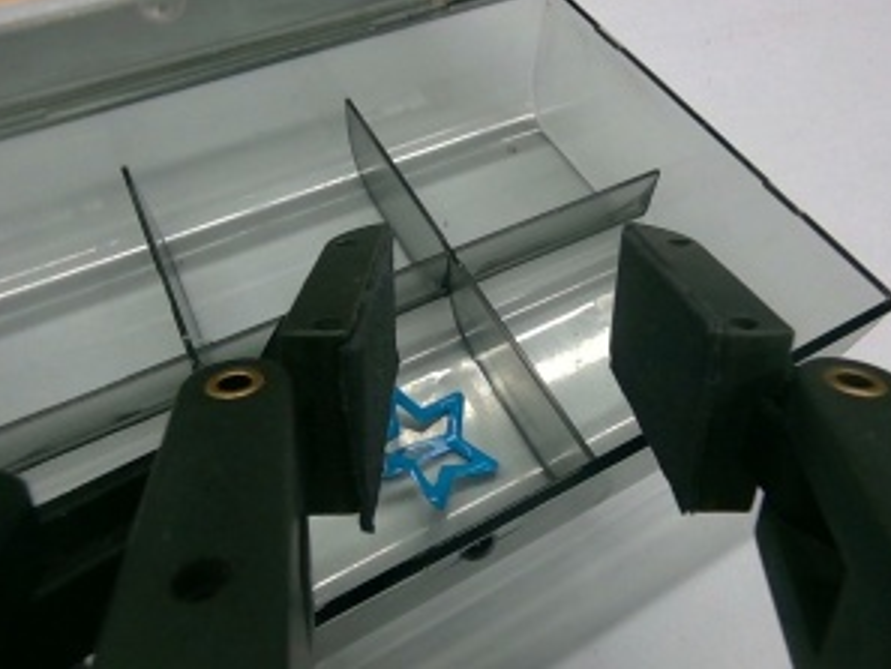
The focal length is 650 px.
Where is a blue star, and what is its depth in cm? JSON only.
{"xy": [412, 454], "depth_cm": 14.3}
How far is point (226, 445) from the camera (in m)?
0.06
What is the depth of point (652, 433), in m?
0.09
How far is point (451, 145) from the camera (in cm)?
20.4
